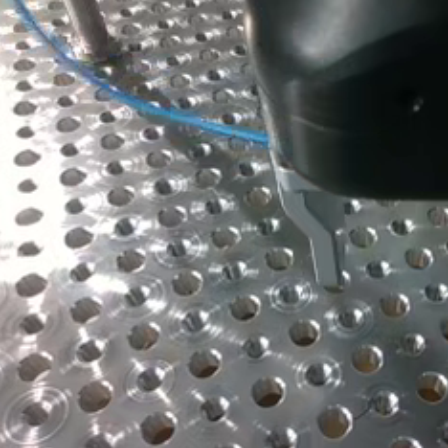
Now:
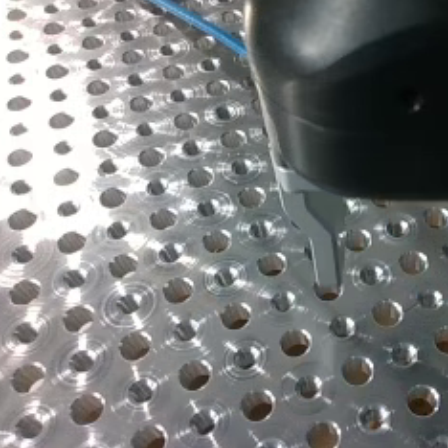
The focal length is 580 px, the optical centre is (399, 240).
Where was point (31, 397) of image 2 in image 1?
out of view
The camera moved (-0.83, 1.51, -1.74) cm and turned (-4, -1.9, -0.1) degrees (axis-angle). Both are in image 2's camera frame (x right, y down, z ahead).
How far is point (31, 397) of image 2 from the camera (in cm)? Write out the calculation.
Match in image 1: out of view, so can't triangulate
Estimated depth: about 15.7 cm
